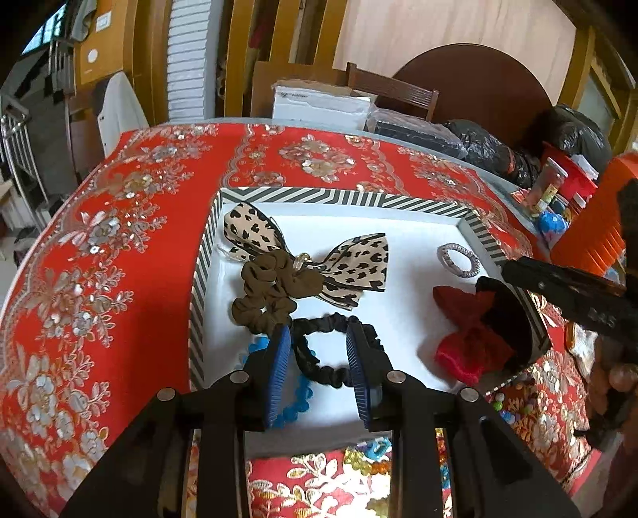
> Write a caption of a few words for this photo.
Gripper over a tray of hair accessories
> What distance is the red floral tablecloth at pixel (120, 255) from the camera at, in cm? Just the number.
19.2
> The red bow at pixel (467, 339) — depth, in cm? Just the number.
17.9
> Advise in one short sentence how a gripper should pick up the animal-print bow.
Pinch it gently at its gathered centre so the fabric loops aren't crushed.
> Depth estimate for the shallow tray at pixel (339, 197), please. Report lengths in cm. Just the number.
25.7
> From the camera, how far is the brown scrunchie at pixel (271, 291), in cm? Just the number.
16.7
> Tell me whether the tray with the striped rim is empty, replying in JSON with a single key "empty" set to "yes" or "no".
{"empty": "no"}
